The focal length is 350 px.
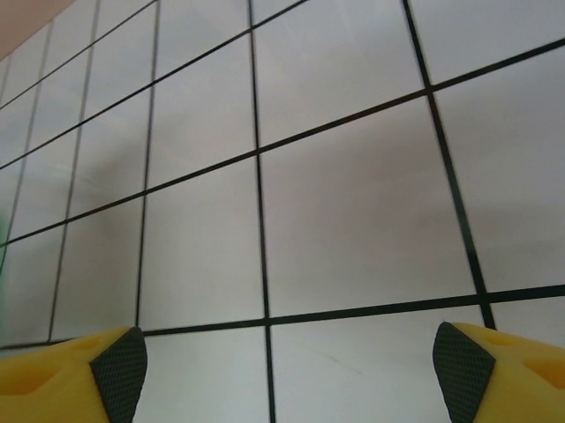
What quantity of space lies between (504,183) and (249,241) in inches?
5.03

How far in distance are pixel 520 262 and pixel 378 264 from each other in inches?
2.17

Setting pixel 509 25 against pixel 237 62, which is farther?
pixel 237 62

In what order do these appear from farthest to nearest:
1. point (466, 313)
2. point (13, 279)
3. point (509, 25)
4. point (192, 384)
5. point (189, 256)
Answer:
point (13, 279)
point (189, 256)
point (192, 384)
point (509, 25)
point (466, 313)

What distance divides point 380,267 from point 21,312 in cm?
31.1

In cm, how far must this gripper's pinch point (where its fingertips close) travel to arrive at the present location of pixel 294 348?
8.2

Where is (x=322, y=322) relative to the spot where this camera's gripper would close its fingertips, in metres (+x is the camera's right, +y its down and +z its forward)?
(0.017, 0.017, 0.073)

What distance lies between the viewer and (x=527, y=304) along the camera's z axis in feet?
0.424

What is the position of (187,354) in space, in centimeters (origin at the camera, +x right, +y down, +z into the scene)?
(-5.5, 8.1, 20.0)

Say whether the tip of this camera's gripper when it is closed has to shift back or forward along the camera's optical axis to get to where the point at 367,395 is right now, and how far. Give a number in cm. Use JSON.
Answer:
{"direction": "forward", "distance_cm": 5.5}

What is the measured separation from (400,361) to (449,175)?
0.275 feet

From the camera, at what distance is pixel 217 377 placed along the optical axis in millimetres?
186

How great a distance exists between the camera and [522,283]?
0.132 metres

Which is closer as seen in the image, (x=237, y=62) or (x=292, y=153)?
(x=292, y=153)

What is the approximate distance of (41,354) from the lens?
0.243 ft

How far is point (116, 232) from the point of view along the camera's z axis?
0.262 metres

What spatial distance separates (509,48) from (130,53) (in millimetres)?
306

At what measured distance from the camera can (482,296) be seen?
5.39 inches

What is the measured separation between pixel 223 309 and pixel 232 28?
7.96 inches

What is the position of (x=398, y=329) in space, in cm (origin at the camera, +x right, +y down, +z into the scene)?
(5.0, 4.9, 14.9)

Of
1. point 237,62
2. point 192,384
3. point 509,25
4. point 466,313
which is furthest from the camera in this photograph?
point 237,62

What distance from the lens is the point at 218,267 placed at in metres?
0.206

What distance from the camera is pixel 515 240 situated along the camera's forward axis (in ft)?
0.448

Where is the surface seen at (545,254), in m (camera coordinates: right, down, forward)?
(0.100, 0.015, 0.131)

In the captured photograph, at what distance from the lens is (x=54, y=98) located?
37.9 cm

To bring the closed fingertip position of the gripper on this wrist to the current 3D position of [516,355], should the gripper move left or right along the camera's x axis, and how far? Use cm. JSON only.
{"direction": "right", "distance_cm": 4.6}

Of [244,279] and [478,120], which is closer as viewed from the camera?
[478,120]
